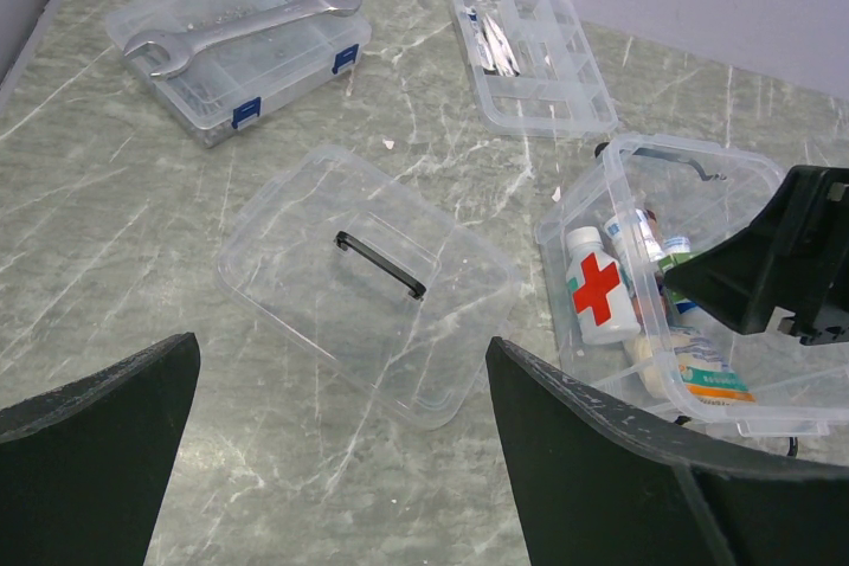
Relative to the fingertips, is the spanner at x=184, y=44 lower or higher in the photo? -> In the photo, the spanner at x=184, y=44 appears higher than the fingertips.
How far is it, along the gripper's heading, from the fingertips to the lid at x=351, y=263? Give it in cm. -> Around 20.6 centimetres to go.
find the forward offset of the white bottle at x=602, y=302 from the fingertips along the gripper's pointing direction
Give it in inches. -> Roughly 6.6 inches.
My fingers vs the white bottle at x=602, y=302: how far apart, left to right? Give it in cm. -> For the white bottle at x=602, y=302: 19.5 centimetres right.
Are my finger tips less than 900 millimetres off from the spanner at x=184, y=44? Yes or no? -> yes
